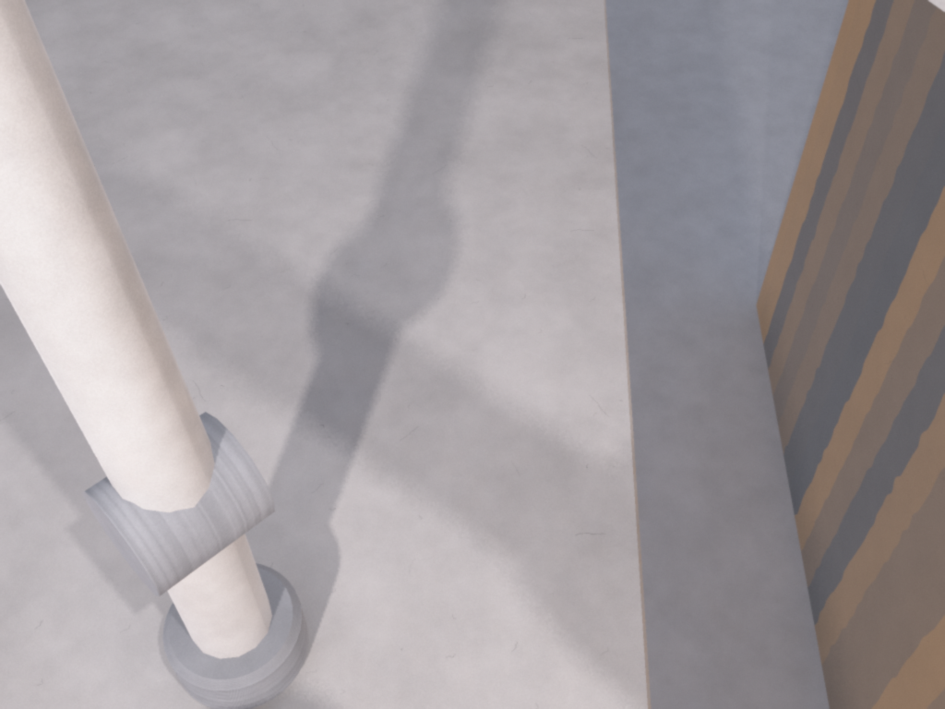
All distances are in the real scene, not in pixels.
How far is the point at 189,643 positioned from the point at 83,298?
246 millimetres

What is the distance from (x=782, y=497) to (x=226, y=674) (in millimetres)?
1068

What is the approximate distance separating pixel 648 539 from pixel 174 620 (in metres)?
0.94

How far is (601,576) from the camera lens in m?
0.56

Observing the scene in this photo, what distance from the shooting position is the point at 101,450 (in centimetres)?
37.3

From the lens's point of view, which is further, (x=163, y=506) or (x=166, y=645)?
(x=166, y=645)

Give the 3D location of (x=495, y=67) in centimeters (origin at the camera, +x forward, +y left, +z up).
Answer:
(89.1, -2.0, 25.7)

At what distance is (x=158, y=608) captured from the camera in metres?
0.55

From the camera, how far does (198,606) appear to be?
1.491 feet

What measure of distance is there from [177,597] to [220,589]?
0.071 feet

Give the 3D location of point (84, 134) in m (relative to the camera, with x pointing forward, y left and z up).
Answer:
(0.833, 0.325, 0.184)

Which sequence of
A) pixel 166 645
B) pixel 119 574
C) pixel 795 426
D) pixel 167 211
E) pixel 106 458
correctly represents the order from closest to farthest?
1. pixel 106 458
2. pixel 166 645
3. pixel 119 574
4. pixel 167 211
5. pixel 795 426

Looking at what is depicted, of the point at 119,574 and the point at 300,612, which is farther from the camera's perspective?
the point at 119,574

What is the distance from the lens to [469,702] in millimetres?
517

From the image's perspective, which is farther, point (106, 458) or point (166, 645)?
point (166, 645)

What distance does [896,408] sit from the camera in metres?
1.03

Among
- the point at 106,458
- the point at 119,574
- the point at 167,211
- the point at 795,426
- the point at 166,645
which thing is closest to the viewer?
the point at 106,458

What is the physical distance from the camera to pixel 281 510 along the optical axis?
1.947 ft

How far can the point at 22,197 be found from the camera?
0.954ft

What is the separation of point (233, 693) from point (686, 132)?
5.446 feet

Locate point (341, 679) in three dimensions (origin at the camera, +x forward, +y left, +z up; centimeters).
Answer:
(52.6, 6.9, -17.2)

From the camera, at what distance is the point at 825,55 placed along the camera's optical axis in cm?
211.3

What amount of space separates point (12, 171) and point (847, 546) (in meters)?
1.08
